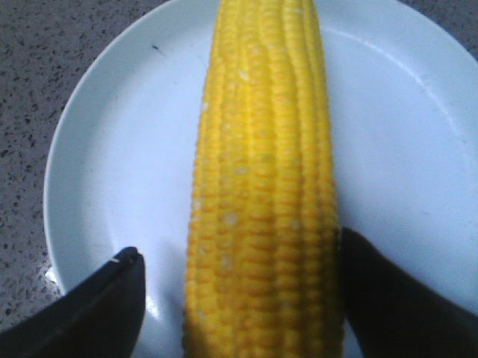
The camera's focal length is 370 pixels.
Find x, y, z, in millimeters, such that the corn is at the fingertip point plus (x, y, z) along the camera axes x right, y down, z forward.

(4, 2, -17)

